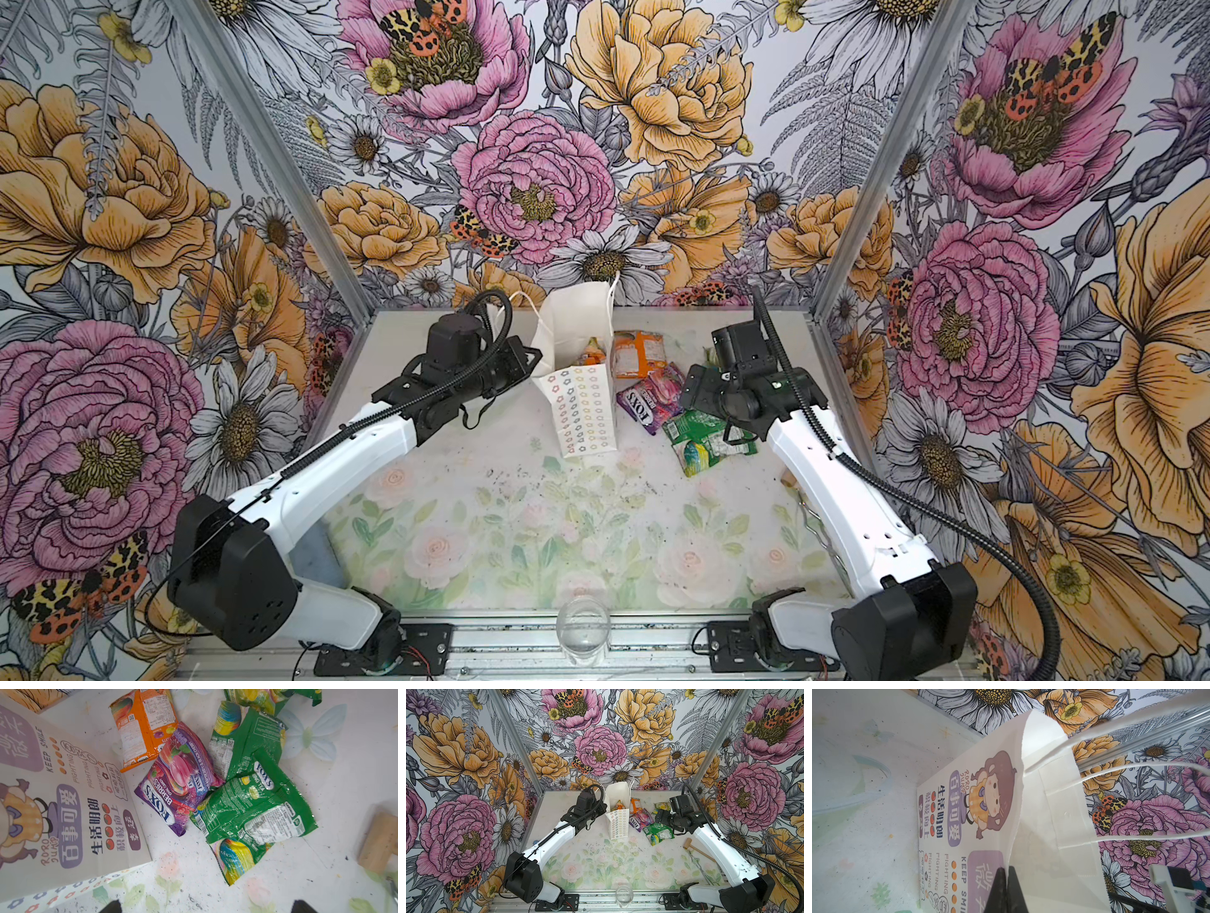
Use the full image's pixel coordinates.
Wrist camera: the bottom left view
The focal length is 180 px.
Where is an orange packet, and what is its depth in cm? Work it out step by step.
Position in the image: (144, 724)
Edges: (135, 689), (152, 760)
Apparent span = sqrt((152 - 135)**2 + (760 - 689)**2) = 73 px
Real span ~ 14.1 cm
Depth = focal length * real span / apparent span = 180 * 14.1 / 73 = 34.8 cm
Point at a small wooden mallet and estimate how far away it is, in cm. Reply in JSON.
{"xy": [382, 841], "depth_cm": 23.1}
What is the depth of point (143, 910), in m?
0.34
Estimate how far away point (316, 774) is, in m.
0.28
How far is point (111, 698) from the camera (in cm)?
40.4
